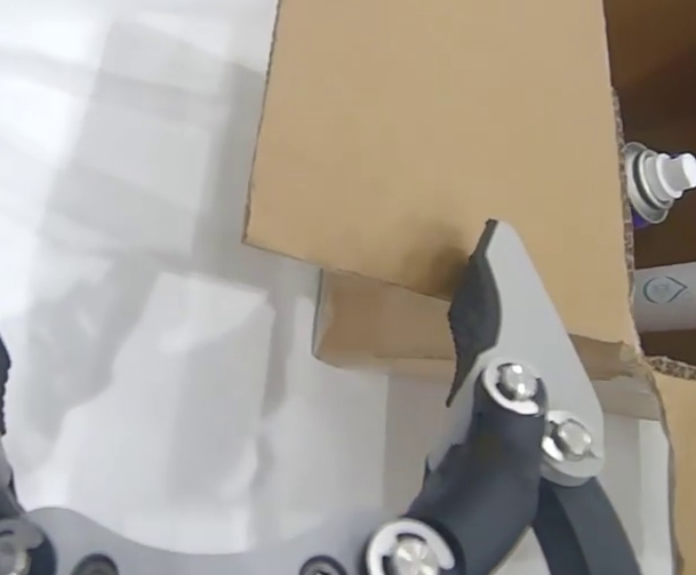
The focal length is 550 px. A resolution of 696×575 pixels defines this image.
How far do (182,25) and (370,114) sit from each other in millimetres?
200

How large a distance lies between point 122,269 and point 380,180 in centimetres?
16.1

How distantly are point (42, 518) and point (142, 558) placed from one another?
13 mm

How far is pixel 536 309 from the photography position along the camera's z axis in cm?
11.1

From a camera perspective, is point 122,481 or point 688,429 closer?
point 688,429

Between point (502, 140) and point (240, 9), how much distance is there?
0.21 m

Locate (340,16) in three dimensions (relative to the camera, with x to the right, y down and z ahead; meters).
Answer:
(-0.001, -0.067, 0.131)

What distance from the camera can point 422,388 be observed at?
342 millimetres

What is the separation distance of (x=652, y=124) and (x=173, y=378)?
430mm

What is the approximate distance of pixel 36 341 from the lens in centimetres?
21.8

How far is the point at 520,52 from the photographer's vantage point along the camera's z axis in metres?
0.17

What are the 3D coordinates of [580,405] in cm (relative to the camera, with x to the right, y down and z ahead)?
(3.5, 1.8, 10.0)

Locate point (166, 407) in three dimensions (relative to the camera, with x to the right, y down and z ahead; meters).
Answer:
(-0.083, 0.057, 0.252)

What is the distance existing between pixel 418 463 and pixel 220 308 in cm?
14.3

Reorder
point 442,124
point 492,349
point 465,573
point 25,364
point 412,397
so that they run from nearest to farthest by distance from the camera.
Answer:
point 465,573
point 492,349
point 442,124
point 25,364
point 412,397

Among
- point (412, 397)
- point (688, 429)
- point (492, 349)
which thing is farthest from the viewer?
point (412, 397)

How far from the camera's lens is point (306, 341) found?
301 mm

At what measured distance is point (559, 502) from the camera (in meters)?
0.09

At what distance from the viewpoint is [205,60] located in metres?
0.28

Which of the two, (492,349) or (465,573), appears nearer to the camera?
(465,573)

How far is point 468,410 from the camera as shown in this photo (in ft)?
0.31

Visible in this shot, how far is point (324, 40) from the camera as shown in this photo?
12.8 centimetres

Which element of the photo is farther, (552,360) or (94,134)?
(94,134)
